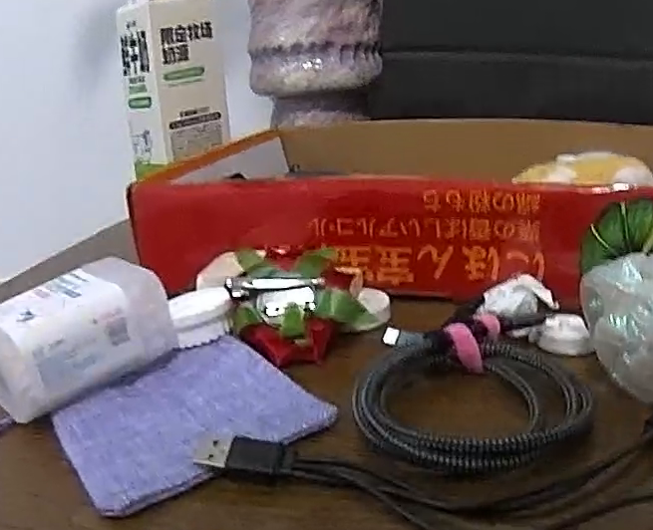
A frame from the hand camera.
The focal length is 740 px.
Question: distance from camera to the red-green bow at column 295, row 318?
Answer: about 0.331 m

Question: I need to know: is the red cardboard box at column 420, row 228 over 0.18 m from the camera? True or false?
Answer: true

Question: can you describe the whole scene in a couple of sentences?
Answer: a brown table is covered in odds and ends, including a clear plastic bottle lying on its side, a purple cloth item, a red and green bow and a coiled dark cable held with a pink strap. behind them is an open red cardboard box with upside-down japanese writing on it. a white and green carton and a mottled, vase-like object stand further back.

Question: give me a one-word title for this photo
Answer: clutter

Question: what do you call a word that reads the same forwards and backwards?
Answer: a palindrome

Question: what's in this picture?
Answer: a cluttered brown table with a red box, a plastic bottle, a purple cloth item, a red and green bow and some black cables.

